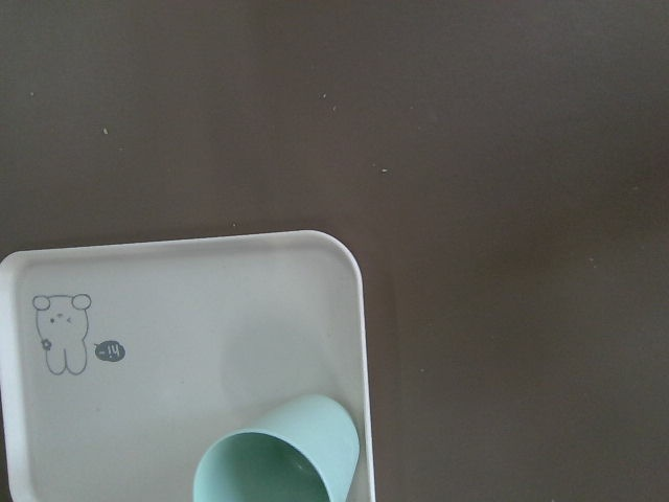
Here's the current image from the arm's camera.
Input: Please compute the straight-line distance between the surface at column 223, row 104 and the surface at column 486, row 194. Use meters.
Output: Around 0.182 meters, point to point.
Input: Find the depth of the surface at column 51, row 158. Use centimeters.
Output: I'd say 37.4 centimeters.
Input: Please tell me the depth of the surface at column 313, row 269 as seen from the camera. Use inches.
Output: Around 12.1 inches.
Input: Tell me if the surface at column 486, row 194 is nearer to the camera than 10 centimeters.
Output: No
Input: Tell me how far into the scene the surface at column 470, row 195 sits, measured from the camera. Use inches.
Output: About 10.9 inches.
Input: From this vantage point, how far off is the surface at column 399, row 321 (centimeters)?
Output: The camera is 29.3 centimeters from the surface at column 399, row 321.
